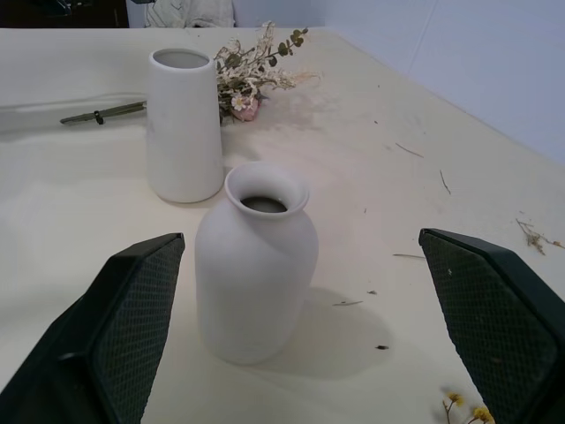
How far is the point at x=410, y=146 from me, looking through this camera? about 20.1 in
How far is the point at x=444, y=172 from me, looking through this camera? about 18.4 in
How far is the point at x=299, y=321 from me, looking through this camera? about 10.7 in
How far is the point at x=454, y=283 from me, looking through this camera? about 3.4 in
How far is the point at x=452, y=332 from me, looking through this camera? about 3.4 in
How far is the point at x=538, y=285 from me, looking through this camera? about 2.6 in
